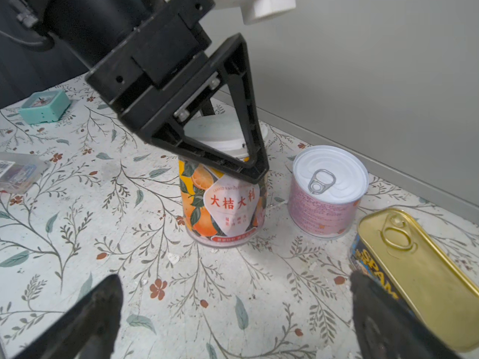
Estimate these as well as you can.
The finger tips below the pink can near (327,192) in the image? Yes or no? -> Yes.
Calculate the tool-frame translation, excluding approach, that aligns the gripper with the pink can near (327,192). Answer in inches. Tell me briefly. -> You'd move 3.5 inches to the right and 2.3 inches down.
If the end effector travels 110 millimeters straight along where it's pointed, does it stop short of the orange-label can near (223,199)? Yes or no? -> no
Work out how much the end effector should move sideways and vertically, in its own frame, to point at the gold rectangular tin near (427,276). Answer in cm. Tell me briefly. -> You'd move 14.8 centimeters to the right and 8.4 centimeters down.
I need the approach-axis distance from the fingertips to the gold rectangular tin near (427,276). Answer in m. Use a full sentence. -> Counting only the direction the gripper points, the gold rectangular tin near (427,276) is ahead of the jaw tips by 0.067 meters.
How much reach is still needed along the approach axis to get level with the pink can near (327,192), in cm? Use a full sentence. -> The approach-axis offset between the TCP and the pink can near (327,192) is 13.4 centimeters.
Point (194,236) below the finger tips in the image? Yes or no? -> No.
